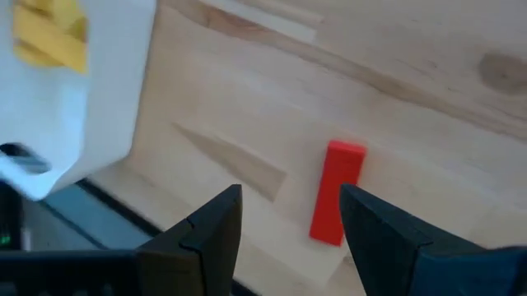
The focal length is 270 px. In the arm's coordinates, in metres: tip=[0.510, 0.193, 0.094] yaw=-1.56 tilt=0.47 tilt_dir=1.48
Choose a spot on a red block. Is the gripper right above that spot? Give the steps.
Red block: at (344, 154)
Where the gripper would land: (340, 141)
Gap right in the image ~ 0.004 m
Gap up in the image ~ -0.007 m
Image right, in the arm's axes = (cos(yaw), sin(yaw)) = (cos(-1.56), sin(-1.56)) = (0.011, -1.000)
Image up, in the arm's axes = (-sin(yaw), cos(yaw)) = (1.000, 0.011)
Move = gap right * image right + gap up * image up = 0.004 * (0.011, -1.000) + (-0.007) * (1.000, 0.011) = (-0.007, -0.004) m
Target = tip + move = (0.510, 0.193) + (-0.007, -0.004) = (0.503, 0.189) m
Distance to move = sqrt((-0.007)**2 + (-0.004)**2) = 0.008 m
Lined up (within 0.02 m)? 0.008 < 0.02, so yes
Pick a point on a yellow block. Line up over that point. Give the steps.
Yellow block: at (37, 31)
Where the gripper would land: (340, 141)
Gap right in the image ~ -0.264 m
Gap up in the image ~ 0.078 m
Image right, in the arm's axes = (cos(yaw), sin(yaw)) = (cos(-1.56), sin(-1.56)) = (0.011, -1.000)
Image up, in the arm's axes = (-sin(yaw), cos(yaw)) = (1.000, 0.011)
Move = gap right * image right + gap up * image up = -0.264 * (0.011, -1.000) + 0.078 * (1.000, 0.011) = (0.075, 0.265) m
Target = tip + move = (0.510, 0.193) + (0.075, 0.265) = (0.585, 0.458) m
Distance to move = sqrt(0.075**2 + 0.265**2) = 0.275 m
Lined up before moving (within 0.02 m)? 0.275 >= 0.02, so no
